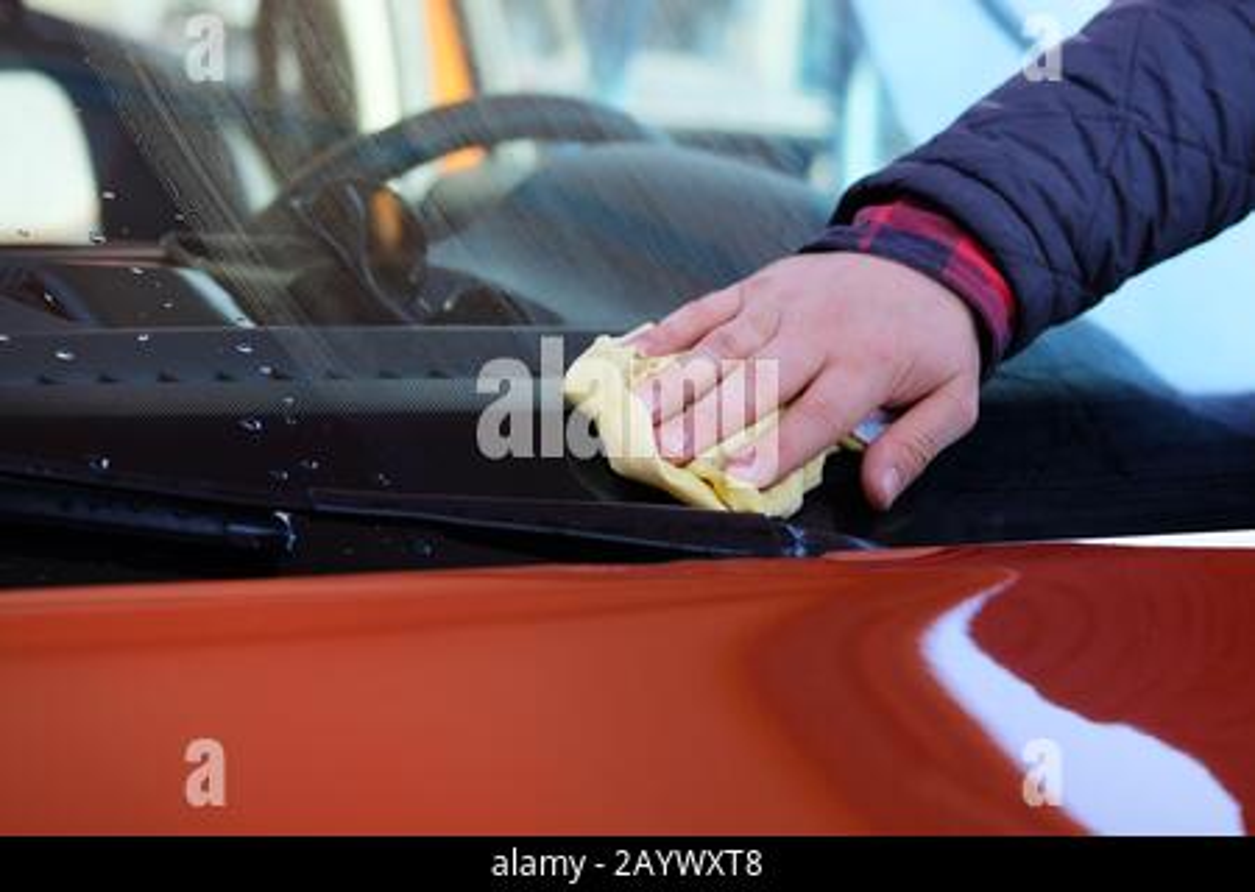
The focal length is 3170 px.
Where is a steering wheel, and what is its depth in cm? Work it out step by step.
Position in the image: (391, 224)
Edge pixels: (294, 288), (606, 107)
Size in pixels = sqrt((606 - 294)**2 + (288 - 107)**2) = 361 px
Real size ~ 32.0 cm
Distance = focal length * real size / size in pixels = 3170 * 32.0 / 361 = 281.0 cm
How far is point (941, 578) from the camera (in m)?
2.480
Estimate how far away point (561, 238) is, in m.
2.862
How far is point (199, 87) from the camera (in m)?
2.735
